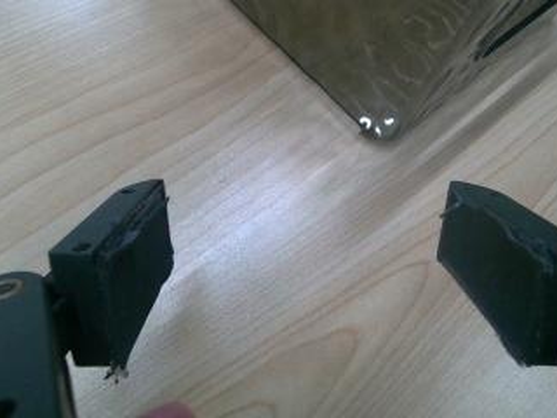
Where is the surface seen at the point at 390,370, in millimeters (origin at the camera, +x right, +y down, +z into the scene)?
(39, 55, 128)

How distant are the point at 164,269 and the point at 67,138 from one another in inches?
3.09

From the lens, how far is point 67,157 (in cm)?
14.5

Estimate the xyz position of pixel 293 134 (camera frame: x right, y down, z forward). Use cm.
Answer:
(0.6, -3.1, 16.0)

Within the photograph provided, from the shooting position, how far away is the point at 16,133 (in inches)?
5.76

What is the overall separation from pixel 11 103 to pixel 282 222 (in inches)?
4.67

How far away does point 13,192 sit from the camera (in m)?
0.137

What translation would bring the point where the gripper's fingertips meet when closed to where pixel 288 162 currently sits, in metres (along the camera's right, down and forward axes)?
(-0.002, -0.014, 0.047)

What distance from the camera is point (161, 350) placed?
12.3 cm

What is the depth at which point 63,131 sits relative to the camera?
0.489 ft

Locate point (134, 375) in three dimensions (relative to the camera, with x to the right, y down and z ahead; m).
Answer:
(-0.045, 0.053, 0.120)

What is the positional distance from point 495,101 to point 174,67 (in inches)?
5.92

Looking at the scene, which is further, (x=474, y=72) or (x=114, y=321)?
(x=474, y=72)

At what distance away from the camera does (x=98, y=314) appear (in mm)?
74

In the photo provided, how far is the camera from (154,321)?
0.414ft

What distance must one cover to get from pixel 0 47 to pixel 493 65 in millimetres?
229

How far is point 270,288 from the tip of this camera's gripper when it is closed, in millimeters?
43

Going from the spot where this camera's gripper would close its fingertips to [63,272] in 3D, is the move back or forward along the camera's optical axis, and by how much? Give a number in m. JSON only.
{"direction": "back", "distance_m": 0.035}

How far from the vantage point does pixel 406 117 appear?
5.90 inches

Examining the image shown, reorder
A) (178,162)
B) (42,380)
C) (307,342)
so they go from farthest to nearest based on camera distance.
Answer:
(178,162)
(307,342)
(42,380)

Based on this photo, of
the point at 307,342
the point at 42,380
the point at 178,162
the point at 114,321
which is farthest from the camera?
the point at 178,162

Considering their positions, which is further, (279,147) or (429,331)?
(279,147)

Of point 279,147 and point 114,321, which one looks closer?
point 114,321

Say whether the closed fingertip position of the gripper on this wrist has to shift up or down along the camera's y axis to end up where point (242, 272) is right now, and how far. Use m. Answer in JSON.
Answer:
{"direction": "down", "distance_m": 0.027}

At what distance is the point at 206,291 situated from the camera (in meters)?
0.132
